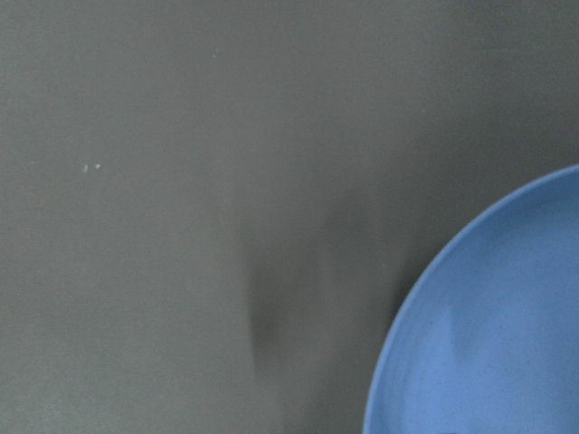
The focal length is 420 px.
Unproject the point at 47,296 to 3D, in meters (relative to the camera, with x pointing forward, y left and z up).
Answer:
(0.171, 0.099, -0.031)

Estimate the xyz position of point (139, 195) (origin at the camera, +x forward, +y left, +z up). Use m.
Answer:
(0.174, 0.062, 0.010)

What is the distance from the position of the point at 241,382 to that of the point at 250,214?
71 mm

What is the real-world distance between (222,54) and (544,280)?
0.561 feet

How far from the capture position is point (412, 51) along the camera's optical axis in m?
0.184

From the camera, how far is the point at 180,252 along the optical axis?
176 mm

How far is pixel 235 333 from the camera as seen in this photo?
0.584 feet

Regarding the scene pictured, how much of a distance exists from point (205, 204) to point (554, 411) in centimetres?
17.9

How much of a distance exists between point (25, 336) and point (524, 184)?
0.223m

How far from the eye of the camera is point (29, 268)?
0.171 meters

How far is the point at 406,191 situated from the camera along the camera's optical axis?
18.4 cm

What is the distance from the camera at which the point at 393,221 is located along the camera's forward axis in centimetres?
18.4

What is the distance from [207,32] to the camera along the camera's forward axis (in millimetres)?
176

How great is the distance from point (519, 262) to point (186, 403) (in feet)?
0.511

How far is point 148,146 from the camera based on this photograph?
0.572 feet

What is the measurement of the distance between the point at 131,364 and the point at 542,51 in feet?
0.741

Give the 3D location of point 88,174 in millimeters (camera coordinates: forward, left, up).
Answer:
(172, 83, 18)

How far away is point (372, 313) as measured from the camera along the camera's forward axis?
183 millimetres
